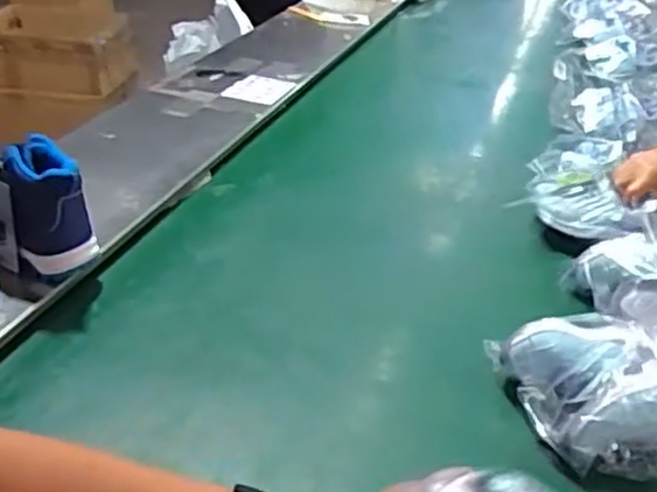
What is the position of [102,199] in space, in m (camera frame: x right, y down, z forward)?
(-0.297, -0.061, 1.028)

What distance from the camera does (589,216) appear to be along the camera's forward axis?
102.5cm

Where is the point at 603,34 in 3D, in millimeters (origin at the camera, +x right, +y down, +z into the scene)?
(668, -513, 1869)

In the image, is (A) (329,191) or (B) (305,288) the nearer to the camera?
(B) (305,288)

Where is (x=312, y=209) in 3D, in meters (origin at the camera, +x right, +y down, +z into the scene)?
(-0.024, -0.054, 1.143)

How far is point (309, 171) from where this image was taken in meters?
1.250

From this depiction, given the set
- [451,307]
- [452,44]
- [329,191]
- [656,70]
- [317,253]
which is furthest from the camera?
[452,44]

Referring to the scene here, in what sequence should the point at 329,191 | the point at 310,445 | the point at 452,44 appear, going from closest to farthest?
the point at 310,445
the point at 329,191
the point at 452,44

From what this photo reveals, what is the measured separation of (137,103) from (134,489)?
3.239 feet

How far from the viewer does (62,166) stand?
2.800 feet

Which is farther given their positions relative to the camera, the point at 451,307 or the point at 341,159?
the point at 341,159

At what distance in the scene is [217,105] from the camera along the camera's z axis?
1.382 meters

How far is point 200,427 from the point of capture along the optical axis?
2.449 feet

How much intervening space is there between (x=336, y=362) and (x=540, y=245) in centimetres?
37.7

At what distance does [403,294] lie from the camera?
0.957 metres

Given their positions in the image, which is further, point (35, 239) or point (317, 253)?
point (317, 253)

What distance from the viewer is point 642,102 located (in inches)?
56.26

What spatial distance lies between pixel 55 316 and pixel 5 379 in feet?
0.367

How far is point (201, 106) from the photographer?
1.374 m

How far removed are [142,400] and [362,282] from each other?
32.8cm

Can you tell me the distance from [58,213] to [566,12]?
1.787 m

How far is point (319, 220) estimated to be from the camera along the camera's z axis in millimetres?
1110

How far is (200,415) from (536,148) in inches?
30.22
